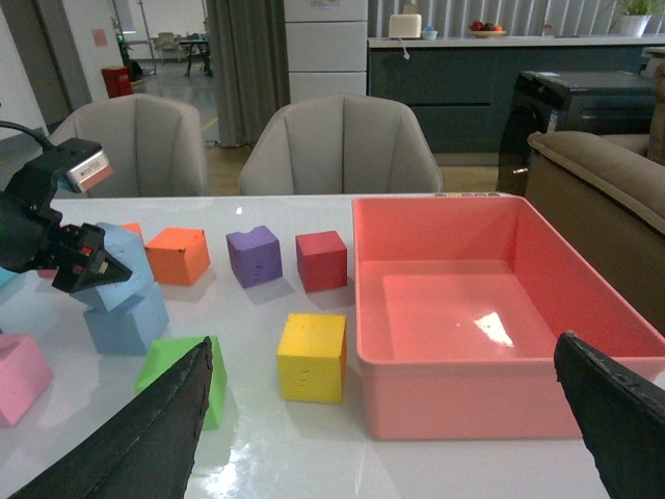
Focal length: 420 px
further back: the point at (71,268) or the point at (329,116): the point at (329,116)
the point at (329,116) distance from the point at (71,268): 77.3 centimetres
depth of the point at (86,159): 35.8 centimetres
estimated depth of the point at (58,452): 36.9 centimetres
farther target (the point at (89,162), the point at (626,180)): the point at (626,180)
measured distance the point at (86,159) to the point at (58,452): 26.4 centimetres
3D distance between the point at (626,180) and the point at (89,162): 126.0 centimetres
